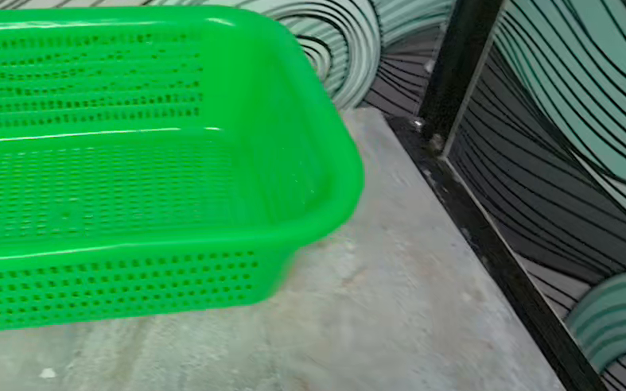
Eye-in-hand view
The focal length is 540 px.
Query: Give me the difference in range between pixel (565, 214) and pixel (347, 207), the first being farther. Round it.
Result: 17 cm
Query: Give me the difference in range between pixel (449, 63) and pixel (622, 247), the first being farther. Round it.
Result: 14 cm
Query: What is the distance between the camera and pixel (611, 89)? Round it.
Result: 44 cm
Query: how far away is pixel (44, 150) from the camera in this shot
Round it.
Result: 43 cm
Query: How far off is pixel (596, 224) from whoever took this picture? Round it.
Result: 45 cm
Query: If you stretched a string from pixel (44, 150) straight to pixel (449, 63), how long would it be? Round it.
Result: 39 cm
